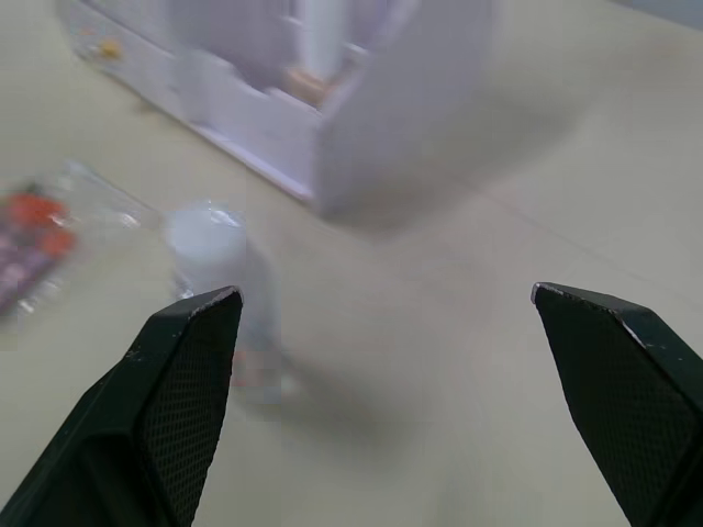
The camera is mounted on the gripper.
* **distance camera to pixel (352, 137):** 24.8 centimeters
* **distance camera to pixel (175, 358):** 6.5 centimeters
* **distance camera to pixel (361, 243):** 25.8 centimeters
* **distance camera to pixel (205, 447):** 7.5 centimeters
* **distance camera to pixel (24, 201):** 25.5 centimeters
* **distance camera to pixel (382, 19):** 22.4 centimeters
